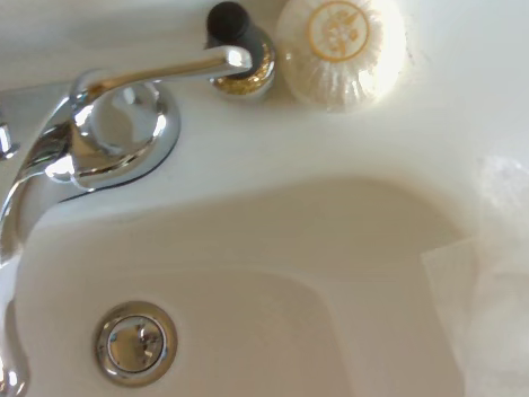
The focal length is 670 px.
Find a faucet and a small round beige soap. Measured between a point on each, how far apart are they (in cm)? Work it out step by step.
Faucet: pixel (113, 129), depth ~ 29.4 cm
Small round beige soap: pixel (341, 33), depth ~ 30.6 cm
Offset across the image ~ 10.8 cm
Depth offset = 30.6 - 29.4 = 1.2 cm
Distance = sqrt(offset across the image**2 + depth offset**2) = sqrt(10.8**2 + 1.2**2) = 10.9 cm
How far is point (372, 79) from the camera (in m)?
0.310
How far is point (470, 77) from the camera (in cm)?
33.8
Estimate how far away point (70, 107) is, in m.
0.279
